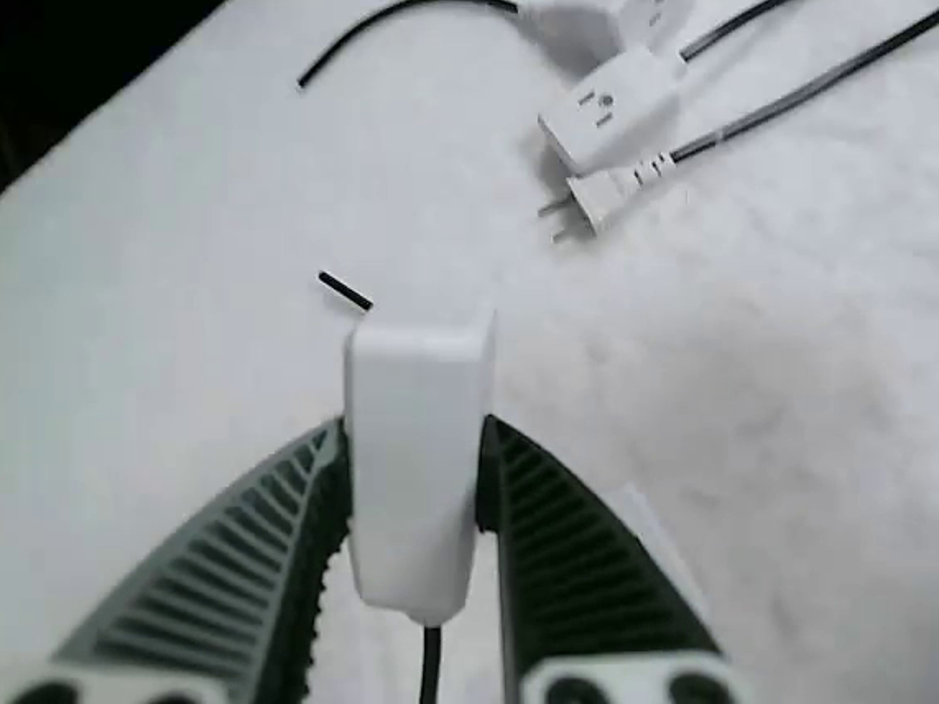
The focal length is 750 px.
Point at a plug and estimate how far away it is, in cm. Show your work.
Location: (597, 127)
Opposite edges: (560, 155), (682, 63)
Span in pixels = √((682 − 560)² + (155 − 63)²) = 153 px
Physical span ≈ 5.3 cm
Depth = focal length × physical span / span in pixels = 750 × 5.3 / 153 = 26.0 cm
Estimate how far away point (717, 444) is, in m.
0.235
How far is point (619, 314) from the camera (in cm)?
25.2
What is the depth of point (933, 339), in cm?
22.4
